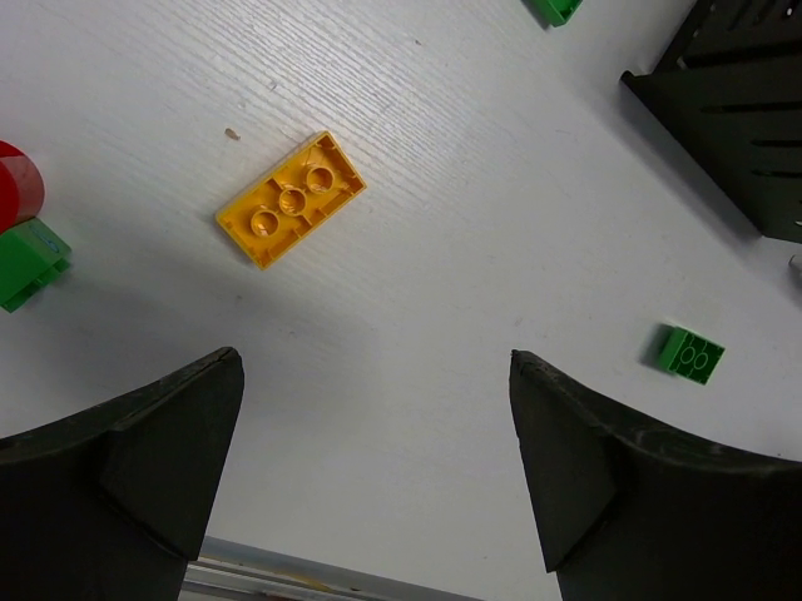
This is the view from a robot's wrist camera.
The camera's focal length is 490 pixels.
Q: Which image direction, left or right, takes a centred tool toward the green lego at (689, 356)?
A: right
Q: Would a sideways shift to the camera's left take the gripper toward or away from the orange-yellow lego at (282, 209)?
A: toward
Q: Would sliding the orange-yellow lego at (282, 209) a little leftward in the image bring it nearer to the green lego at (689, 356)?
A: no
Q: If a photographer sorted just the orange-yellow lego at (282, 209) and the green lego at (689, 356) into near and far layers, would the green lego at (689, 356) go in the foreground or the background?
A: the background
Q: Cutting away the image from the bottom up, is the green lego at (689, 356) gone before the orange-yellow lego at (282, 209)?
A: yes
